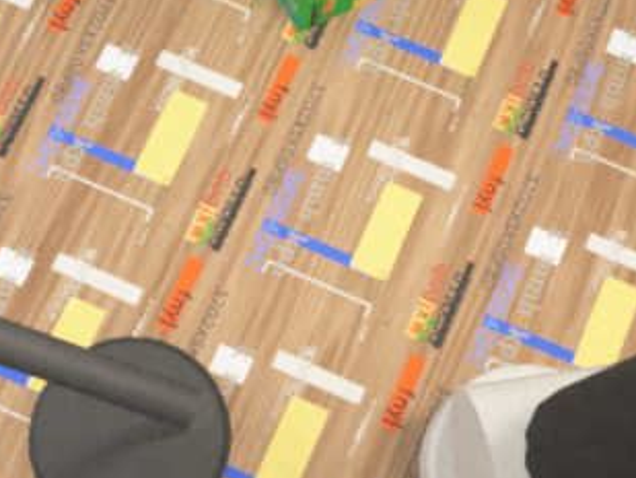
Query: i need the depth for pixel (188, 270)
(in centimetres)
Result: 62.2
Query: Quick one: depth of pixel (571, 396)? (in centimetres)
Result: 41.7
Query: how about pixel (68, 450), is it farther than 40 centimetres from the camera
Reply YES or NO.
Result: YES
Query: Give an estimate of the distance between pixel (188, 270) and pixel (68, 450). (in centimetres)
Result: 13.2
